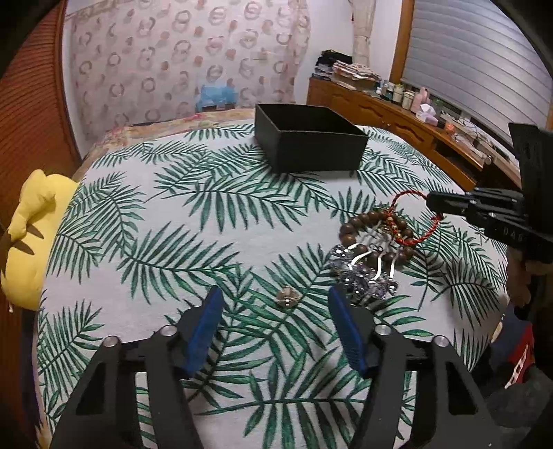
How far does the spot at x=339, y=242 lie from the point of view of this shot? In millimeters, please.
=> ~191 mm
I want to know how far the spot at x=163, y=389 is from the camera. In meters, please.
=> ~0.045 m
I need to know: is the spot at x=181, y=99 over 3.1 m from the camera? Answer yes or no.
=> no
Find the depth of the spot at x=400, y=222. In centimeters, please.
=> ~20.2 cm
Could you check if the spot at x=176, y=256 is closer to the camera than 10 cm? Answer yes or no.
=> no
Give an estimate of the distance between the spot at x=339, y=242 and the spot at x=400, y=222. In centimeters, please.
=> ~8.0 cm
